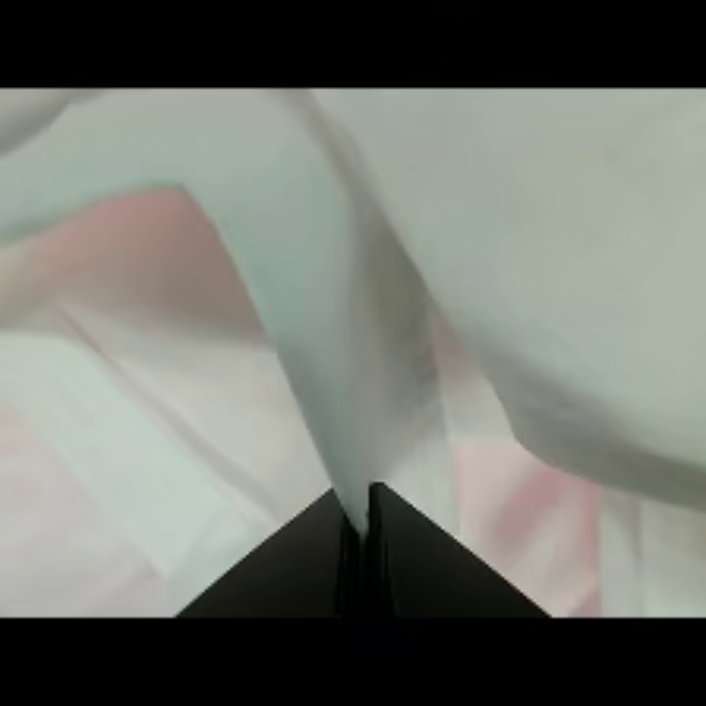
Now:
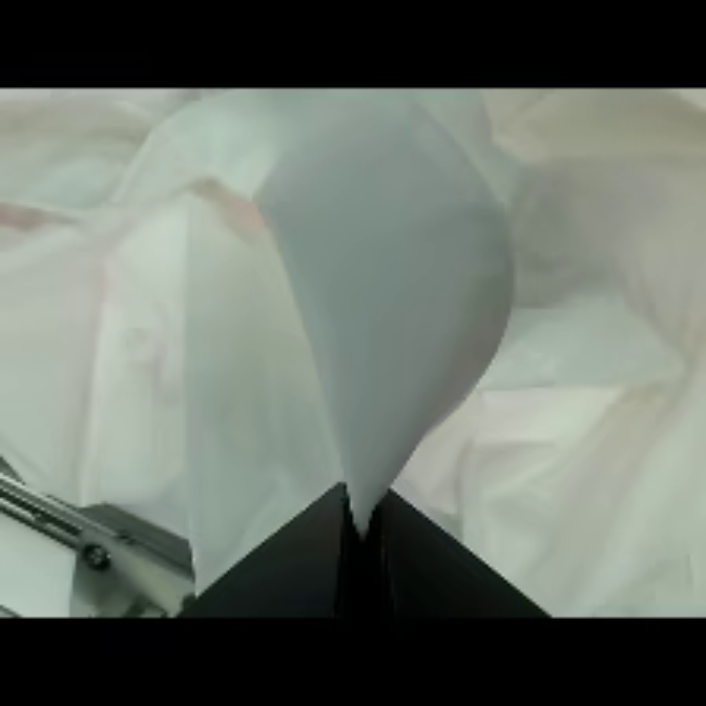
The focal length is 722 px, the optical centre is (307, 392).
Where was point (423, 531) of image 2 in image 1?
on the gripper
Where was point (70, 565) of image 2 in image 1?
out of view
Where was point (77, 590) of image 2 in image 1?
out of view
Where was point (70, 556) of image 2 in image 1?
out of view
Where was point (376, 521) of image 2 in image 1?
on the gripper
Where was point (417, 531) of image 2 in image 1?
on the gripper
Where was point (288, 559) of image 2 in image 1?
on the gripper
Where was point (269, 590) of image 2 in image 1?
on the gripper
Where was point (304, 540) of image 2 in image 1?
on the gripper
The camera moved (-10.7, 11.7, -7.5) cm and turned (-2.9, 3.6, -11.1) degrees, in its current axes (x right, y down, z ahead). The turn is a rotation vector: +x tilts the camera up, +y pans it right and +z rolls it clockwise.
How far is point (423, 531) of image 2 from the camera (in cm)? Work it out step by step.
Same point in image 1: it moves with the camera, so can't triangulate
Estimated depth ≈ 13.4 cm
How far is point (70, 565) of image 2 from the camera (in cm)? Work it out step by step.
Same point in image 1: out of view, so can't triangulate
Estimated depth ≈ 46.9 cm
